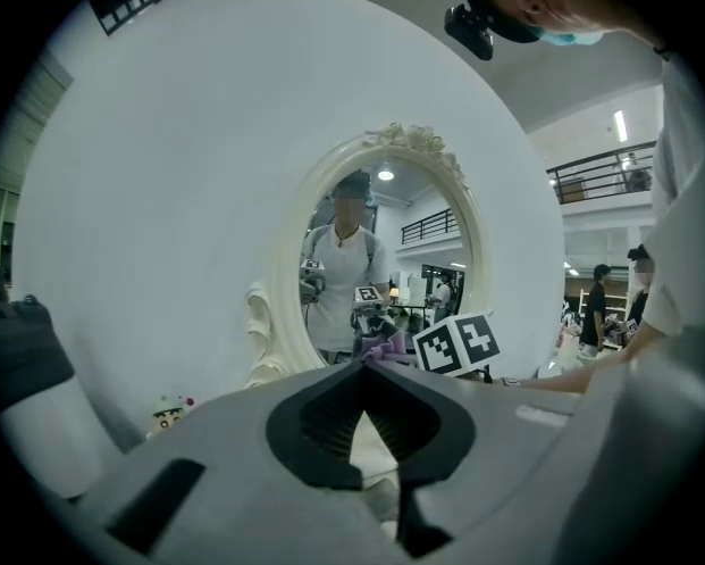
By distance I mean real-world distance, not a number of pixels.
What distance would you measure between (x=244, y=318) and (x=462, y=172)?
23.73 inches

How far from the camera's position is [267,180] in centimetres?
25.9

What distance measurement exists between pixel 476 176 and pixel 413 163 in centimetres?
23.1

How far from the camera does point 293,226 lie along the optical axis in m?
0.281

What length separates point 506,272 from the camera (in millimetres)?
458

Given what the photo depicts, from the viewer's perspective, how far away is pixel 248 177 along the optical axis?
0.249m

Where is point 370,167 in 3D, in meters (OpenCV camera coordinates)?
(0.039, -0.253, 0.334)

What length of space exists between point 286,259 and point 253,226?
0.265ft

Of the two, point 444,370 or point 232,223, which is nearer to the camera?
point 444,370

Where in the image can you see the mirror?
(383,251)

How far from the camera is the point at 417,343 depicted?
21.1cm

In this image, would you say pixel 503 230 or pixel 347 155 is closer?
pixel 347 155

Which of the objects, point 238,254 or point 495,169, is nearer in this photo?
point 238,254

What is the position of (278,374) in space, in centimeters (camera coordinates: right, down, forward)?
(-13.8, 17.1, 28.6)

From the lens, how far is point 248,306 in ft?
0.885

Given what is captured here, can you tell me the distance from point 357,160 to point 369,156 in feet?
0.109

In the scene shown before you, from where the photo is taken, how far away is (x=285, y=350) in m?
0.284

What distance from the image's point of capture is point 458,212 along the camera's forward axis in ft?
1.355
